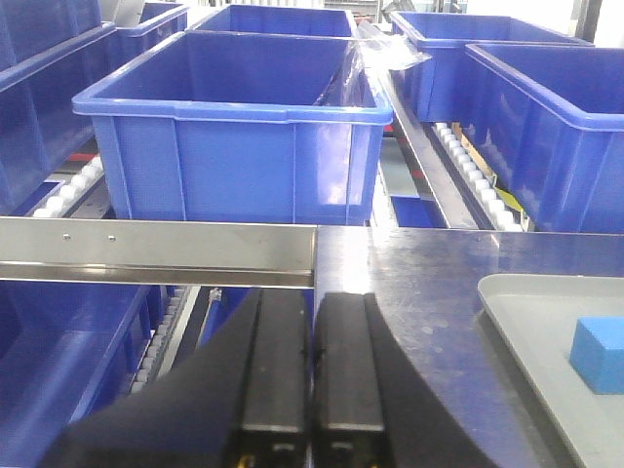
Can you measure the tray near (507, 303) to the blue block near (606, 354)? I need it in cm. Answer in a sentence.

The real-world distance between the tray near (507, 303) and the blue block near (606, 354) is approximately 11.1 cm.

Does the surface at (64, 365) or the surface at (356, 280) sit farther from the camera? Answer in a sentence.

Of the surface at (64, 365) and the surface at (356, 280), the more distant from the viewpoint is the surface at (64, 365).

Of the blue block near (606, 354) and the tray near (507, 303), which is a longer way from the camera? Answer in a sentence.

Out of the blue block near (606, 354) and the tray near (507, 303), the one further from the camera is the tray.

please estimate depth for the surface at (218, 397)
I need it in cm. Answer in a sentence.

The estimated depth of the surface at (218, 397) from the camera is 7.3 cm.

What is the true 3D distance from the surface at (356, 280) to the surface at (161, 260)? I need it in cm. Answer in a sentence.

The surface at (356, 280) and the surface at (161, 260) sit about 28.8 cm from each other.

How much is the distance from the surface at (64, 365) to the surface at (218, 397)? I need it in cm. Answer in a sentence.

The distance separating the surface at (64, 365) and the surface at (218, 397) is roughly 114.8 cm.

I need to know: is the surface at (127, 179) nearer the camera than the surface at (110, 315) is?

yes

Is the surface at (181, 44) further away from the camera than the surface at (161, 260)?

yes

